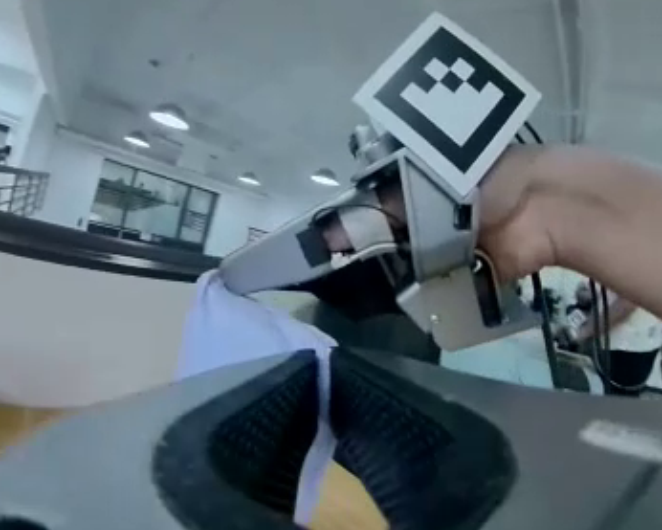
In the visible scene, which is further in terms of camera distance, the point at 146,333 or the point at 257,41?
the point at 257,41

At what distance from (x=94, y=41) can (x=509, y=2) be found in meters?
5.46

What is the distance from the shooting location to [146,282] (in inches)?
15.64

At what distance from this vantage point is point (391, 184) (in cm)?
12.6

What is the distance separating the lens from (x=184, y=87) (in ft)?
13.23

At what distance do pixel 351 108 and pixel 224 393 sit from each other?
4.97 metres

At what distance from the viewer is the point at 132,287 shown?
38.4cm

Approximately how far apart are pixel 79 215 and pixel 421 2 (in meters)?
7.22

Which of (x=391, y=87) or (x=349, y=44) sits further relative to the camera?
(x=349, y=44)

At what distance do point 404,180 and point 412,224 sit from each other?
0.061 feet

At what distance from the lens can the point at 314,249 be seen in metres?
0.14

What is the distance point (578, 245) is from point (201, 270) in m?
0.51

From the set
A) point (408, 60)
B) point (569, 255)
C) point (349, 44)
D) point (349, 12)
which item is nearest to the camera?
point (408, 60)

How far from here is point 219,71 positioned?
360.4 centimetres

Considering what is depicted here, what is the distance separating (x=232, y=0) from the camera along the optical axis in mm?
2241

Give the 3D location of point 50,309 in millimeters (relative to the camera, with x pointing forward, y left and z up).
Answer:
(301, 376, -78)

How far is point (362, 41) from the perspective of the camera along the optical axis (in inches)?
108.01

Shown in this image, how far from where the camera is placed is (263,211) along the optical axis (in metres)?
6.98

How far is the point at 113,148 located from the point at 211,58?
362.6 centimetres

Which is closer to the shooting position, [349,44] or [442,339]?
[442,339]

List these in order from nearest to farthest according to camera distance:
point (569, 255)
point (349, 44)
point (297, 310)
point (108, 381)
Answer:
point (569, 255), point (108, 381), point (297, 310), point (349, 44)

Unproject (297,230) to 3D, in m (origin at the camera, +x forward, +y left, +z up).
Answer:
(0.136, 0.016, 0.016)

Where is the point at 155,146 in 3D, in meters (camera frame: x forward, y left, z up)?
(5.372, 3.887, 2.517)
